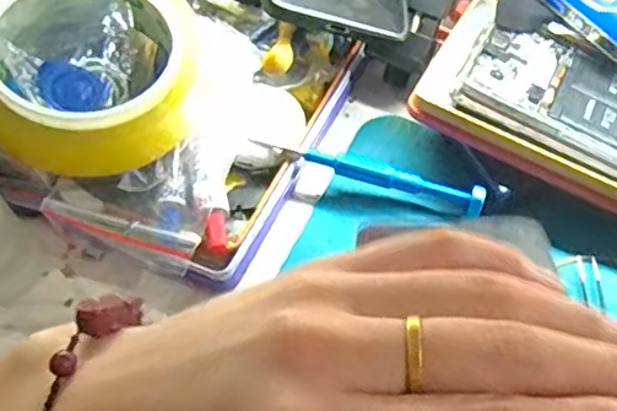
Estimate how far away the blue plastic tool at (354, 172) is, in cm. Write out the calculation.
Edges: (249, 140), (487, 199)
Real span across the view ≈ 12.4 cm
Span in pixels = √((487 − 249)² + (199 − 140)²) = 245 px
Focal length ≈ 700 px
Distance = focal length × real span ÷ span in pixels = 700 × 12.4 ÷ 245 = 35.4 cm
